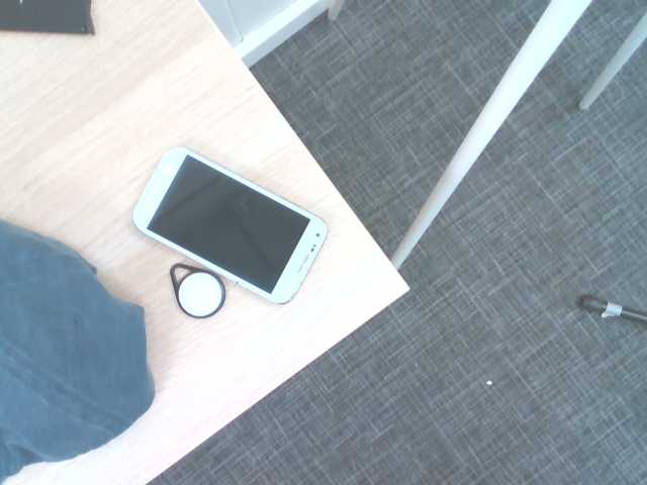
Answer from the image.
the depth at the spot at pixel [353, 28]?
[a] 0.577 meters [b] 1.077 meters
[b] 1.077 meters
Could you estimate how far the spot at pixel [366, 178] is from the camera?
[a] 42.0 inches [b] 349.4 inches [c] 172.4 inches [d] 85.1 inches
[a] 42.0 inches
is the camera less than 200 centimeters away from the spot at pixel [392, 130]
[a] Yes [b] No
[a] Yes
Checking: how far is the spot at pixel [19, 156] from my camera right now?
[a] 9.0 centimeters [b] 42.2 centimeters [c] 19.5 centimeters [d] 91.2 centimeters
[b] 42.2 centimeters
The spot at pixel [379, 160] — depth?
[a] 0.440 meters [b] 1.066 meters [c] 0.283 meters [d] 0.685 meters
[b] 1.066 meters
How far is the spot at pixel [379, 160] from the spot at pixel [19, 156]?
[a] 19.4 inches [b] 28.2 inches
[b] 28.2 inches
